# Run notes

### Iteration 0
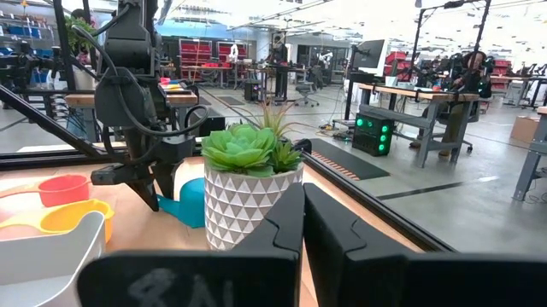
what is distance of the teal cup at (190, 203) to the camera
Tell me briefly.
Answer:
Approximately 429 mm.

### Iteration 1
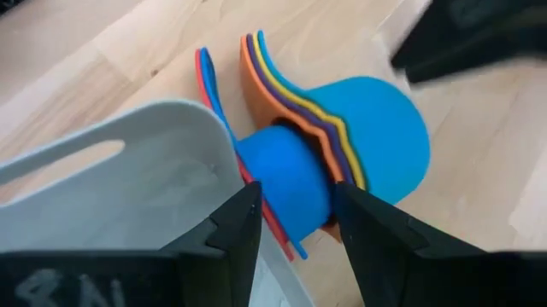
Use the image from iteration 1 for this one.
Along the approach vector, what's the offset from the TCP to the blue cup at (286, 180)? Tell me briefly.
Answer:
Approx. 16 mm.
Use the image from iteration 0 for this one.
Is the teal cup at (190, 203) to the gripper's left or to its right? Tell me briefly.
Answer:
For the teal cup at (190, 203), it's left.
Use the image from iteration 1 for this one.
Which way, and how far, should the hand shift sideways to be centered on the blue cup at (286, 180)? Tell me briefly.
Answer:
Estimate: 5 mm left.
